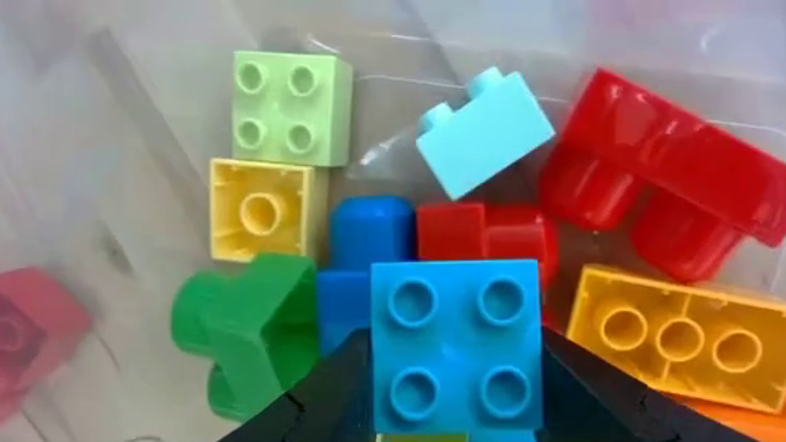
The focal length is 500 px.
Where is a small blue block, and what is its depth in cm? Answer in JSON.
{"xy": [454, 307], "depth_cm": 9.4}
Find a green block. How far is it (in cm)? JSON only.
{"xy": [291, 86], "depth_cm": 14.2}
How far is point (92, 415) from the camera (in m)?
0.209
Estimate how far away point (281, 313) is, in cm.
13.7
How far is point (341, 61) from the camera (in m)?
0.147
